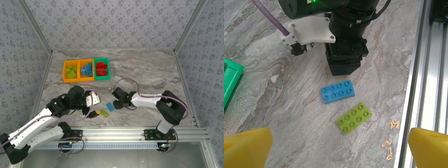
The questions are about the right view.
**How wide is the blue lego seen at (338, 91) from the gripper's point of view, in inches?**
Close to 1.3 inches.

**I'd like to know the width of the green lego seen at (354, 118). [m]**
Looks like 0.031 metres.

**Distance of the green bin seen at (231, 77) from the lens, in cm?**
Maybe 29.8 centimetres.

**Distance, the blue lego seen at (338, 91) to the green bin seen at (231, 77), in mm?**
roughly 239 millimetres

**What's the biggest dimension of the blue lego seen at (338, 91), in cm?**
Around 6.4 centimetres long.

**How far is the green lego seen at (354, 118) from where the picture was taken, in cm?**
The camera is 26.1 centimetres from the green lego seen at (354, 118).

